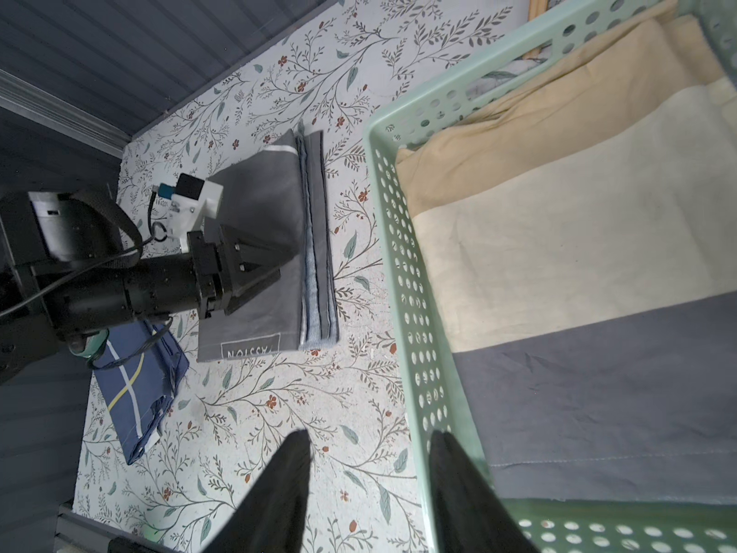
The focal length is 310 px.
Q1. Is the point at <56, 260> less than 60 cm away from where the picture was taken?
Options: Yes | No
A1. Yes

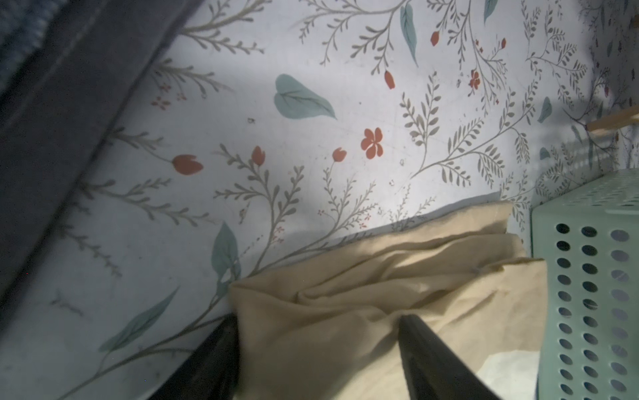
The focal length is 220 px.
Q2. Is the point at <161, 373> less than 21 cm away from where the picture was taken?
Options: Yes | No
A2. Yes

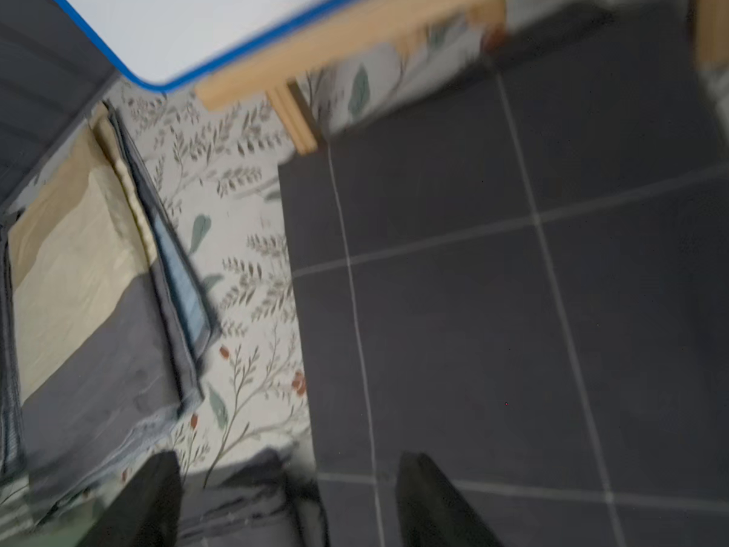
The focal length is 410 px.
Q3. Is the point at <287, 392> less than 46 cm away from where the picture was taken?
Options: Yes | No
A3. Yes

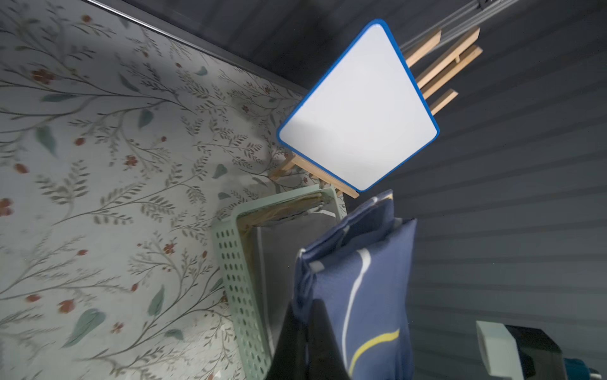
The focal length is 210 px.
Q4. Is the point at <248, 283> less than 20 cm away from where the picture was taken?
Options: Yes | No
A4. No

